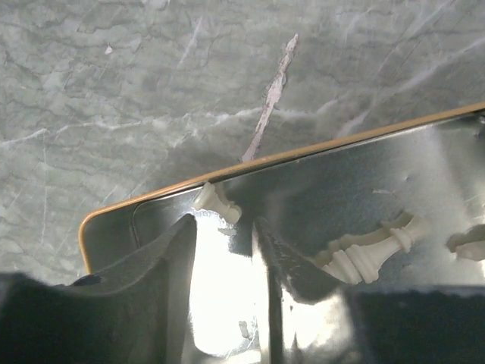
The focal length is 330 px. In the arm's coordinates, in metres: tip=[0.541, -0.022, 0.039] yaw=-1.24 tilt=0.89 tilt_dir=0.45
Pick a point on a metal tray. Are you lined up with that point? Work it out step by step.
Metal tray: at (459, 166)
Where the gripper would land if lowered vertically: (232, 216)
Gap right in the image ≈ 0.111 m
Gap up in the image ≈ 0.027 m
Image right, in the arm's axes = (cos(yaw), sin(yaw)) = (cos(-1.24), sin(-1.24)) = (0.325, -0.946)
Image up, in the arm's axes = (-sin(yaw), cos(yaw)) = (0.946, 0.325)
Move = gap right · image right + gap up · image up = 0.111 · (0.325, -0.946) + 0.027 · (0.946, 0.325) = (0.062, -0.096) m
Target = tip + move = (0.541, -0.022) + (0.062, -0.096) = (0.603, -0.118) m
Length of the move = √(0.062² + (-0.096)²) = 0.114 m
Lined up (within 0.02 m)? 0.114 ≥ 0.02, so no
